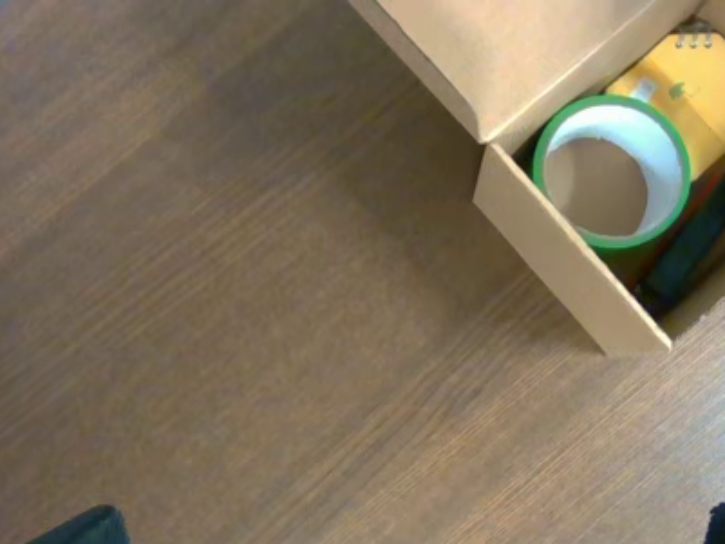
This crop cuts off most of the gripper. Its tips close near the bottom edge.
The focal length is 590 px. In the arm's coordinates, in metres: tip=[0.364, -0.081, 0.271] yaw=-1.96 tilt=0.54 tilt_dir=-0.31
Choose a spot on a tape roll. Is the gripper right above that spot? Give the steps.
Tape roll: pixel (610, 118)
Going straight down, the gripper lands at: (442, 417)
Gap right in the image ≈ 0.100 m
Gap up in the image ≈ 0.181 m
Image right, in the arm's axes = (cos(yaw), sin(yaw)) = (cos(-1.96), sin(-1.96)) = (-0.379, -0.925)
Image up, in the arm's axes = (-sin(yaw), cos(yaw)) = (0.925, -0.379)
Move = gap right × image right + gap up × image up = 0.100 × (-0.379, -0.925) + 0.181 × (0.925, -0.379) = (0.130, -0.161) m
Target = tip + move = (0.364, -0.081) + (0.130, -0.161) = (0.494, -0.242) m
Length of the move = √(0.130² + (-0.161)²) = 0.207 m
Lined up (within 0.02 m)? 0.207 ≥ 0.02, so no
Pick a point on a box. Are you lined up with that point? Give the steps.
Box: pixel (508, 56)
Going straight down, the gripper lands at: (442, 417)
Gap right in the image ≈ 0.032 m
Gap up in the image ≈ 0.182 m
Image right, in the arm's axes = (cos(yaw), sin(yaw)) = (cos(-1.96), sin(-1.96)) = (-0.379, -0.925)
Image up, in the arm's axes = (-sin(yaw), cos(yaw)) = (0.925, -0.379)
Move = gap right × image right + gap up × image up = 0.032 × (-0.379, -0.925) + 0.182 × (0.925, -0.379) = (0.156, -0.099) m
Target = tip + move = (0.364, -0.081) + (0.156, -0.099) = (0.520, -0.180) m
Length of the move = √(0.156² + (-0.099)²) = 0.185 m
Lined up (within 0.02 m)? 0.185 ≥ 0.02, so no
